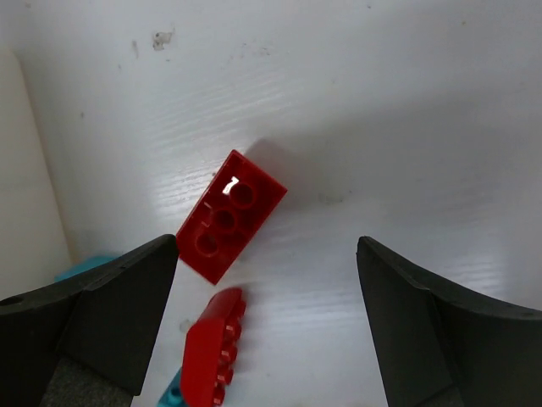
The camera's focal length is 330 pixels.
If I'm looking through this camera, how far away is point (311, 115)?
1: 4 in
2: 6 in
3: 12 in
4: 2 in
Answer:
2
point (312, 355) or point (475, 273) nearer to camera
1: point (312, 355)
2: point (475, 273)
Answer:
2
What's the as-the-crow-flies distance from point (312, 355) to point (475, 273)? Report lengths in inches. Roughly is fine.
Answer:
4 in
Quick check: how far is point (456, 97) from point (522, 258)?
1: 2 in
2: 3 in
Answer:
2
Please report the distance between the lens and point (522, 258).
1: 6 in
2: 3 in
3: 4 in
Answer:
1
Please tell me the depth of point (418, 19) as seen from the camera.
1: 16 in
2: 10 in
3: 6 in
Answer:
3
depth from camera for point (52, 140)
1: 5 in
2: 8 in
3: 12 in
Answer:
2
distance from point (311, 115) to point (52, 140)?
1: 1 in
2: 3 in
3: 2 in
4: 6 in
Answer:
4
